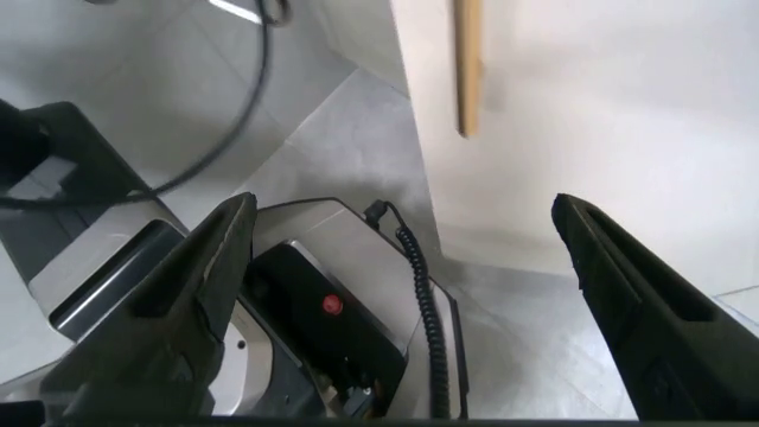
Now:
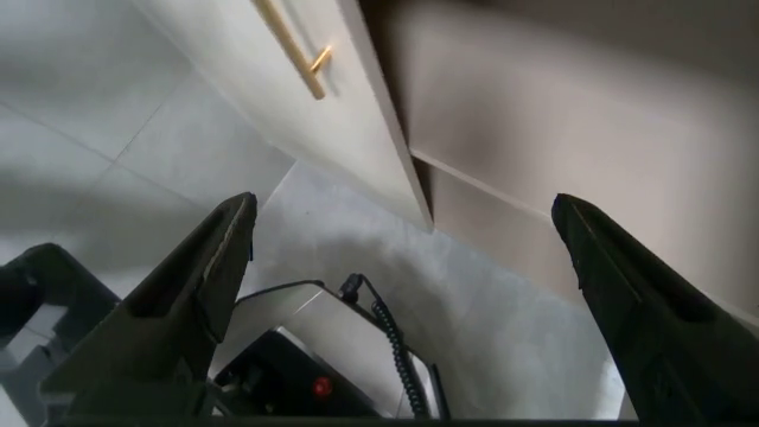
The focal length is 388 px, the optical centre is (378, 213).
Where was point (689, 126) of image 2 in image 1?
out of view
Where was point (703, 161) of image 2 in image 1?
out of view
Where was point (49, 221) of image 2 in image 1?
[114, 54]
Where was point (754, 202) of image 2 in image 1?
out of view
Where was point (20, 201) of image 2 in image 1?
[92, 21]
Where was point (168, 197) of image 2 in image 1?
[229, 68]
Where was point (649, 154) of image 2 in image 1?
out of view
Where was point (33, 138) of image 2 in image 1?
out of view
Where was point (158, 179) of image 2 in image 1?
[223, 43]
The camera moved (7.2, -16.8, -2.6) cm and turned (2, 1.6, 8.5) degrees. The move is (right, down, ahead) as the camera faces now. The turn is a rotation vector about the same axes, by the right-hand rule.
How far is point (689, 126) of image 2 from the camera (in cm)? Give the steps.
Same point in image 1: out of view, so can't triangulate
Estimated depth ≈ 38.8 cm
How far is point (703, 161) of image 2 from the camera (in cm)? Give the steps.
Same point in image 1: out of view, so can't triangulate
Estimated depth ≈ 37.7 cm
